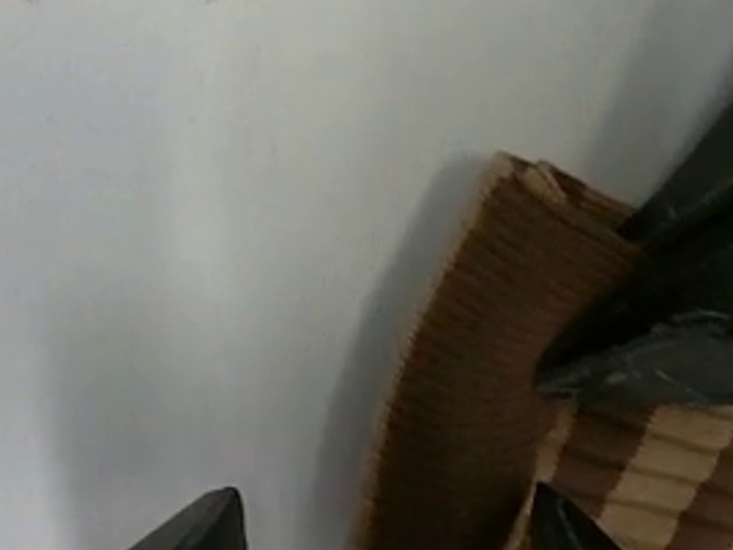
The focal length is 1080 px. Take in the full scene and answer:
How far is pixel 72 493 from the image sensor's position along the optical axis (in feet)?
0.51

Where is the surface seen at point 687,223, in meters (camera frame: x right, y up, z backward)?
(0.039, 0.006, -0.131)

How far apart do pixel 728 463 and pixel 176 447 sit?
0.08 meters

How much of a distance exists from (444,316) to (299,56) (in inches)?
1.51

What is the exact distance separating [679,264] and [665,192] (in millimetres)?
11

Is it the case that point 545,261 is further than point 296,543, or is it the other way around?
point 296,543

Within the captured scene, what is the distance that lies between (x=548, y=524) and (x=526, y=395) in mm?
30

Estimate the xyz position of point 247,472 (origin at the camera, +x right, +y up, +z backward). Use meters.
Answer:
(-0.018, -0.029, -0.159)

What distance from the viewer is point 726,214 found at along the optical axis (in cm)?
12.6

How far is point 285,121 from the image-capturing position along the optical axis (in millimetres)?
144

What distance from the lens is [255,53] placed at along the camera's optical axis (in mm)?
141

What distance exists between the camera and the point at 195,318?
0.15 metres

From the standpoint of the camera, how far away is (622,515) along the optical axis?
0.535 ft

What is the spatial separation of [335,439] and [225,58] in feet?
0.18

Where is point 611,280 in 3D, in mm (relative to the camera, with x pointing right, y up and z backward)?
(33, -1, -143)

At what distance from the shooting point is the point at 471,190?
5.92 inches

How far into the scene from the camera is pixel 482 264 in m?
0.14

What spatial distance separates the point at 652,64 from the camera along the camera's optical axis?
14.9cm

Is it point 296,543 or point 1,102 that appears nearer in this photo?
point 1,102

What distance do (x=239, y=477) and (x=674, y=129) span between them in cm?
8.0
